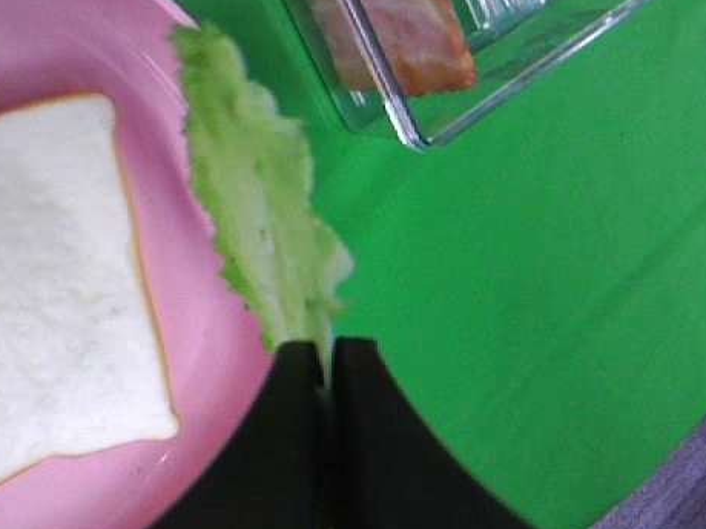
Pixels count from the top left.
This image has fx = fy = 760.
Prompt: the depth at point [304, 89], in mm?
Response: 273

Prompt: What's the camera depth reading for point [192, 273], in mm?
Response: 246

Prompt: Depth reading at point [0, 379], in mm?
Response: 204

